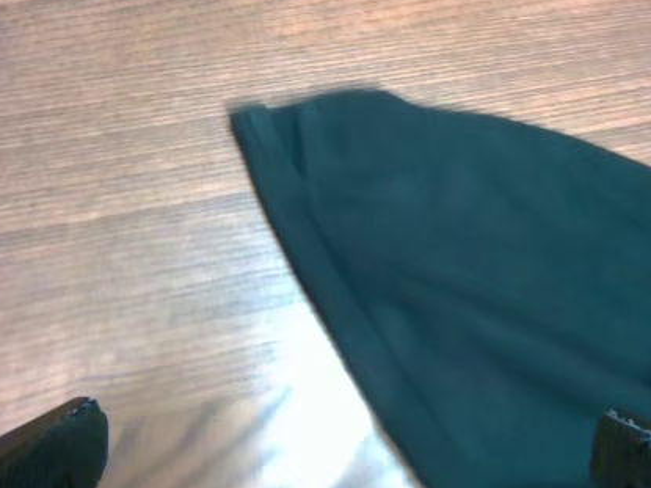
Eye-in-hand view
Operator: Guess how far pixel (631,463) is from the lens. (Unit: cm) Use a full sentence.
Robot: Relative to the camera, pixel (631,463) sits at a depth of 8.0 cm.
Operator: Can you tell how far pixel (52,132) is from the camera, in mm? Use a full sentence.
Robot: From the viewpoint of this photo, pixel (52,132) is 241 mm away.
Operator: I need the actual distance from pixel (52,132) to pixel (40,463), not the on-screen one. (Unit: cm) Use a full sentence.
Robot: The estimated distance from pixel (40,463) to pixel (52,132) is 20.1 cm.
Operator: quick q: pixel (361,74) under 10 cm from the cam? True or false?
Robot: false
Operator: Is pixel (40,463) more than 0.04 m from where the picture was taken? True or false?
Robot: true
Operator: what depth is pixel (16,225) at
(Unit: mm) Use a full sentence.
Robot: From where the picture was taken, pixel (16,225) is about 226 mm away.
